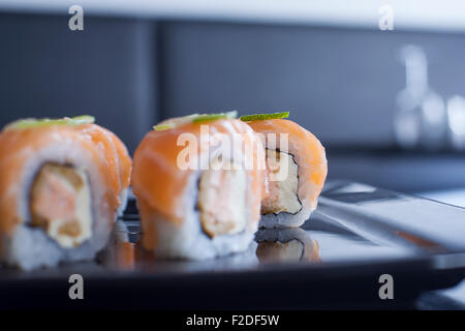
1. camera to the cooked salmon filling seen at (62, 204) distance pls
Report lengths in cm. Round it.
about 24 centimeters
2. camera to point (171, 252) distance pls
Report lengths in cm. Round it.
about 25 centimeters
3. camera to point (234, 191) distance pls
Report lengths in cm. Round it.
about 26 centimeters
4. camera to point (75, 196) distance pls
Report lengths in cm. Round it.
about 24 centimeters
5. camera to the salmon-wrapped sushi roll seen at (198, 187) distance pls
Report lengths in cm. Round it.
about 25 centimeters
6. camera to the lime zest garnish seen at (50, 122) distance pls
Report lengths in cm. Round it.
about 25 centimeters
